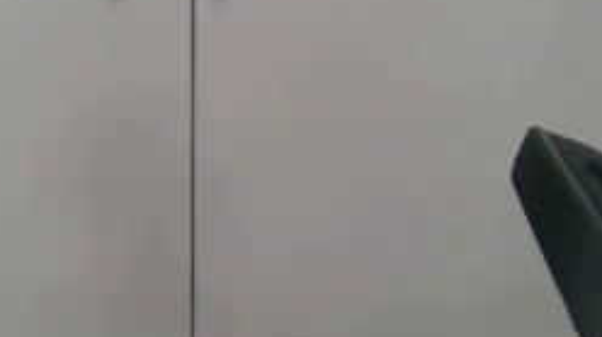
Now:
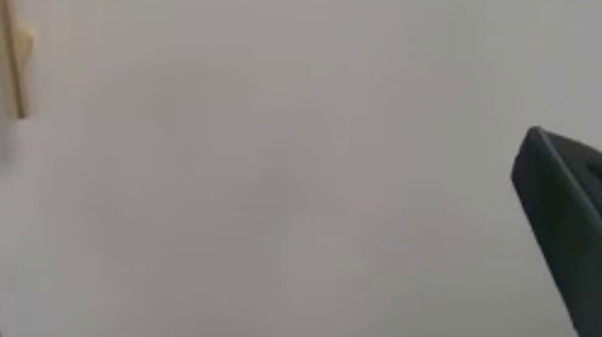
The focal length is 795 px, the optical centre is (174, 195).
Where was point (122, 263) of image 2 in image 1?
[287, 65]
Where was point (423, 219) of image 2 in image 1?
[488, 28]
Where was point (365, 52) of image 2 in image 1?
out of view
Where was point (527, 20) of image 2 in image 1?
out of view
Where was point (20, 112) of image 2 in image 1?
out of view
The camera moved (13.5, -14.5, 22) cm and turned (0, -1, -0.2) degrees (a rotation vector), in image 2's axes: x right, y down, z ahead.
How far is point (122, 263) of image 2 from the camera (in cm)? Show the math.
Match in image 1: (287, 65)
Lens distortion: small
With the camera's turn undone = (287, 65) rotated by (0, 1, 0.2) degrees = (302, 65)
Disparity in y = 65 − 263 = -198 px
Pixels from centre = 65 − 195 = -130 px
Depth = (focal length × move down − pixels from centre × move ahead) ÷ disparity = (795 × (-14.5) − (-130) × 22) ÷ (-198) = (-11527.5 − (-2860)) ÷ (-198) = -8667.5 ÷ (-198) = 43.8 cm
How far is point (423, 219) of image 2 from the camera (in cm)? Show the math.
Match in image 1: (488, 28)
Lens distortion: small
With the camera's turn undone = (488, 28) rotated by (0, 1, 0.2) degrees = (505, 28)
Disparity in y = 28 − 219 = -191 px
Pixels from centre = 28 − 195 = -167 px
Depth = (focal length × move down − pixels from centre × move ahead) ÷ disparity = (795 × (-14.5) − (-167) × 22) ÷ (-191) = (-11527.5 − (-3674)) ÷ (-191) = -7853.5 ÷ (-191) = 41.1 cm
